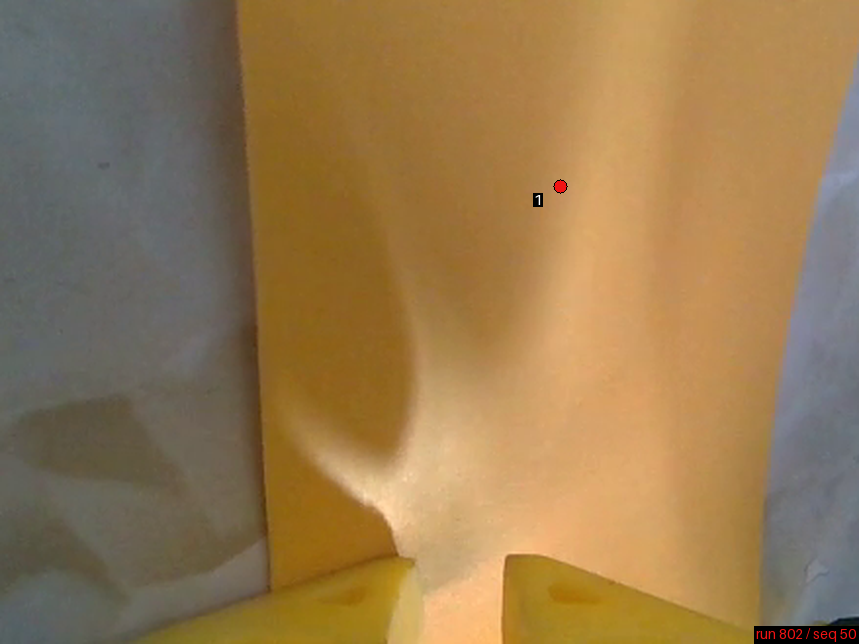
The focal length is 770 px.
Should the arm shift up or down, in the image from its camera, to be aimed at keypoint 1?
Up.
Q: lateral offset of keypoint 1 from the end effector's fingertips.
Right 0.012m.
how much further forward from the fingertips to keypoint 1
0.017m.
